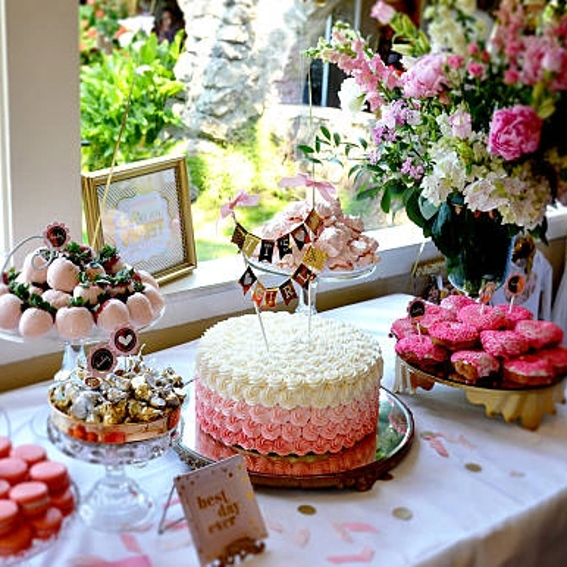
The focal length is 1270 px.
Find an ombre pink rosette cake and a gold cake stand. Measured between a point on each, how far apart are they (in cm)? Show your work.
Ombre pink rosette cake: pixel (287, 384), depth ~ 188.0 cm
Gold cake stand: pixel (491, 395), depth ~ 206.5 cm
Offset in the image plane ~ 34.1 cm
Depth offset = 206.5 - 188.0 = 18.5 cm
Total distance = sqrt(offset in the image plane**2 + depth offset**2) = sqrt(34.1**2 + 18.5**2) = 38.8 cm
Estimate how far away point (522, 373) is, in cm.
203.1
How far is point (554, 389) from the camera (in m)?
2.082
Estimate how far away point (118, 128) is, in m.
2.423
